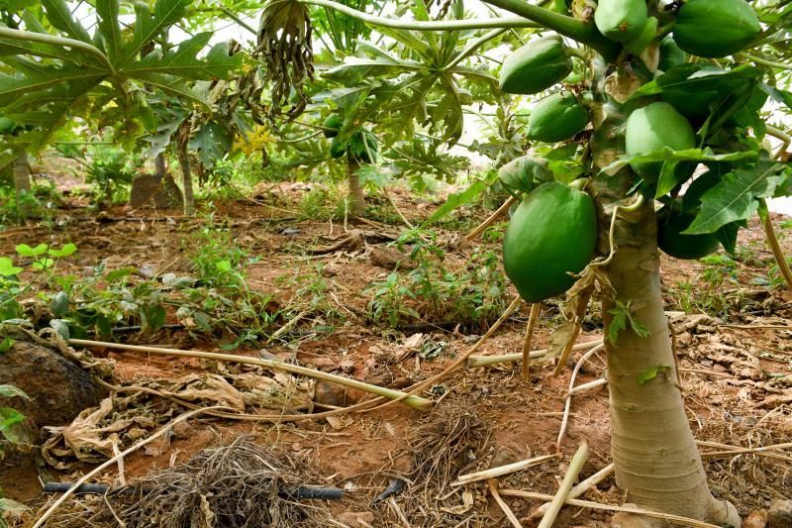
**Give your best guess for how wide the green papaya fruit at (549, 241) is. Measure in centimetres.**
15.3

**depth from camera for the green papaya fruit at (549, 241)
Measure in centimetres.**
129.3

